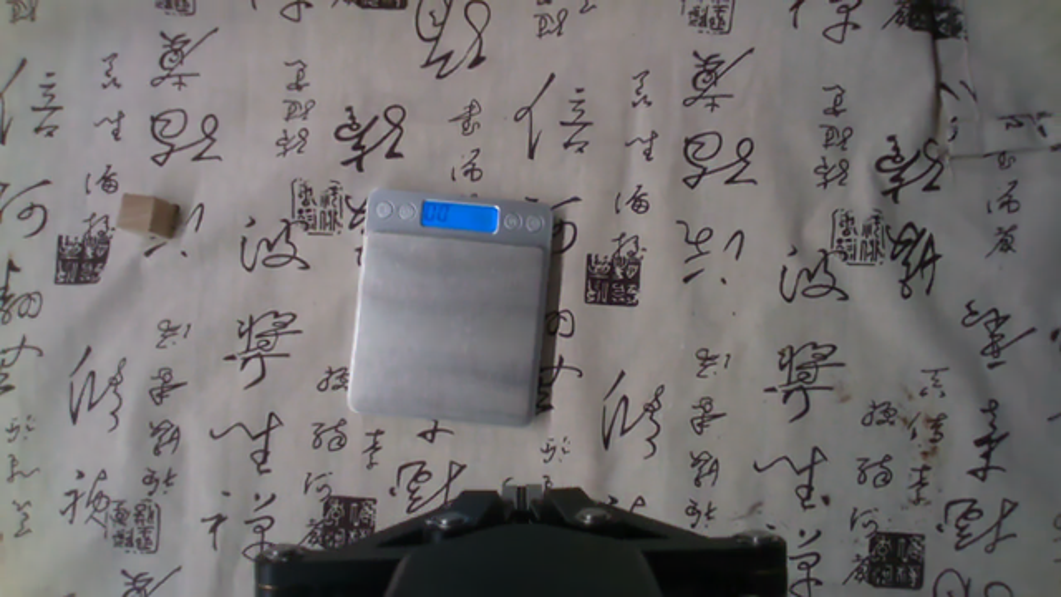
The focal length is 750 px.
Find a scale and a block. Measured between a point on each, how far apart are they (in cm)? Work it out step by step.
Scale: pixel (455, 259), depth: about 41.0 cm
Block: pixel (145, 214), depth: about 40.5 cm
Offset in the image plane: about 16.8 cm
Depth offset = 41.0 - 40.5 = 0.5 cm
Straight-line distance = sqrt(offset in the image plane^2 + depth offset^2) = sqrt(16.8^2 + 0.5^2) = 16.8 cm
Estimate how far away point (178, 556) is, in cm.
41.7
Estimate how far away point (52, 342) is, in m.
0.421
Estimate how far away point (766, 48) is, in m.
0.419
